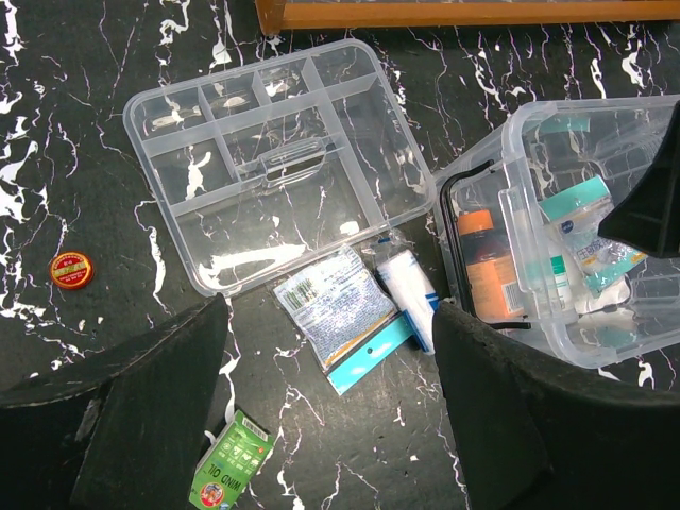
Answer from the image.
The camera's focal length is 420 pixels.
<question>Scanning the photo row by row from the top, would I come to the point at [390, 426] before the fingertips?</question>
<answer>no</answer>
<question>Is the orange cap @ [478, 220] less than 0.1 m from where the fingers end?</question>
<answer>no</answer>
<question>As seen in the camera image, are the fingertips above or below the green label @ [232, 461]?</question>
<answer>above</answer>
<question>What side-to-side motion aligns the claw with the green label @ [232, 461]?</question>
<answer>left by 0.064 m</answer>
